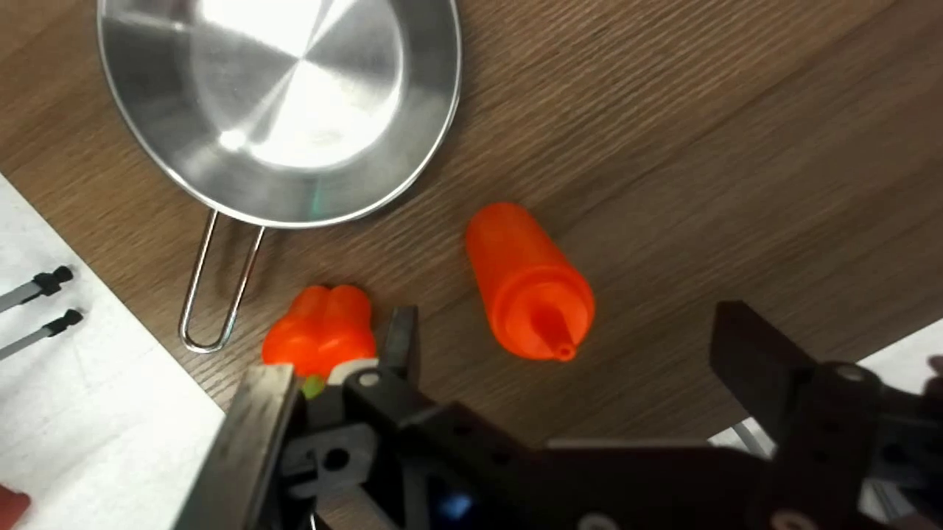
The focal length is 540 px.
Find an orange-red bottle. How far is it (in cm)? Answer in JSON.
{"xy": [535, 289], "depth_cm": 18.6}
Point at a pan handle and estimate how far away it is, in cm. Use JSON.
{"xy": [201, 348], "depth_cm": 25.0}
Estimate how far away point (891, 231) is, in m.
0.280
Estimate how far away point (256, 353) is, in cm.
28.0
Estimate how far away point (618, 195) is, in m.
0.266
